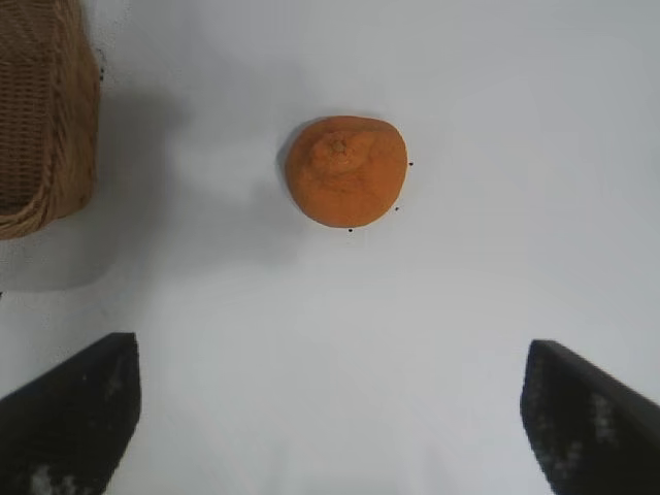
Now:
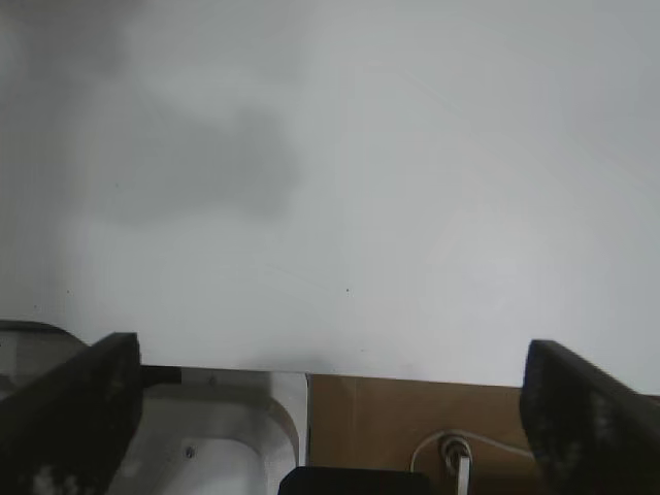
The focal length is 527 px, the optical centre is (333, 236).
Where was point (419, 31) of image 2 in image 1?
[467, 249]
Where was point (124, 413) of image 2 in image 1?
on the gripper
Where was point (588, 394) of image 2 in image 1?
on the gripper
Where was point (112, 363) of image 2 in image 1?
on the gripper
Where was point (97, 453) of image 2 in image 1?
on the gripper
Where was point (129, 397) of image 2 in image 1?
on the gripper
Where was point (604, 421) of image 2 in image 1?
on the gripper
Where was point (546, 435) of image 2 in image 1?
on the gripper
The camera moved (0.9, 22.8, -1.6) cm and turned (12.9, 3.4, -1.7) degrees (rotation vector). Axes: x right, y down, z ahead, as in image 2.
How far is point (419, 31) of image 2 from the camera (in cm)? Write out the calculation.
Same point in image 1: (467, 249)
Lens distortion: small
With the camera's turn undone = (467, 249) rotated by (-12.9, -3.4, 1.7) degrees = (436, 373)
Parallax in y = 373 − 31 = 342 px
Pixels from centre = 373 − 236 = 137 px
Depth = (focal length × move down − pixels from centre × move ahead) / parallax = (527 × 22.8 − 137 × (-1.6)) / 342 = (12015.6 − (-219.2)) / 342 = 12234.8 / 342 = 35.8 cm
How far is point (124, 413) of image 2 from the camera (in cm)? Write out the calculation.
Same point in image 1: it moves with the camera, so can't triangulate
Depth ≈ 11.2 cm
